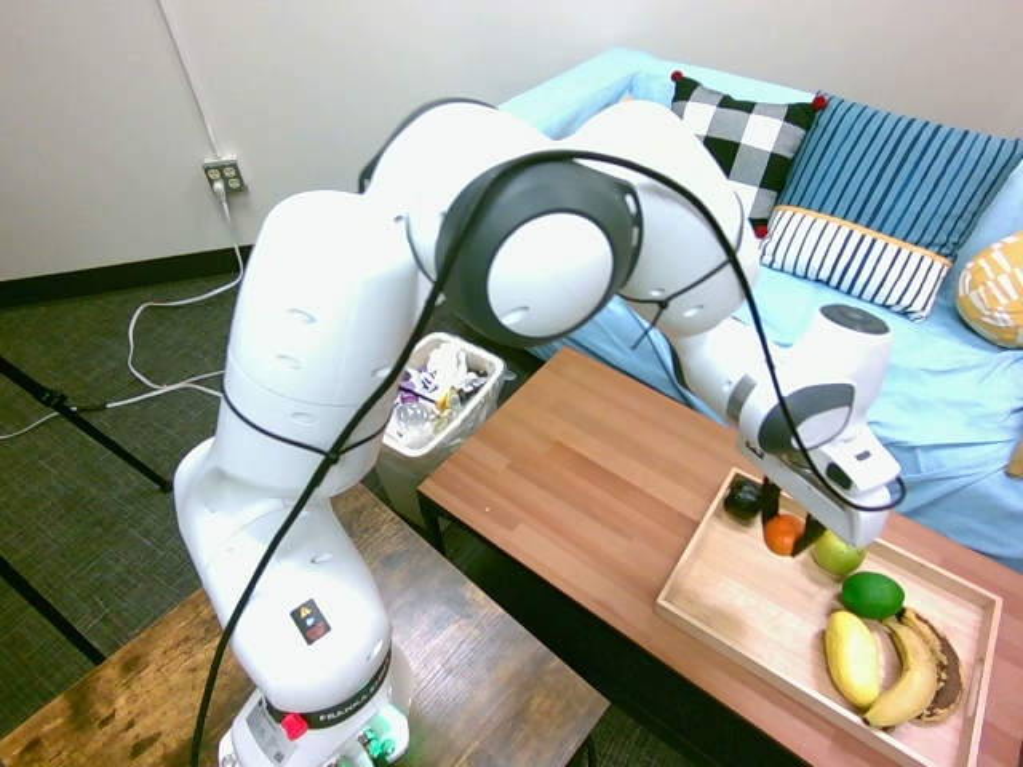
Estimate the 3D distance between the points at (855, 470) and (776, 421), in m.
0.138
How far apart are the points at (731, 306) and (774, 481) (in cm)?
41.9
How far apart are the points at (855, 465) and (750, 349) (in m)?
0.172
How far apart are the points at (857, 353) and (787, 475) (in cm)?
20.9
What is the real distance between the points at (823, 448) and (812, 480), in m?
0.071
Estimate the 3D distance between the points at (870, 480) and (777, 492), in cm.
15.8
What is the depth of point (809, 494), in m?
0.740
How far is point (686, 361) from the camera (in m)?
0.680
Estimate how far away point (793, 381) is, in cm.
59.7
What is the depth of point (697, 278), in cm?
44.3
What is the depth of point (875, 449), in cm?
68.0
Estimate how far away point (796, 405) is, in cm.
59.1
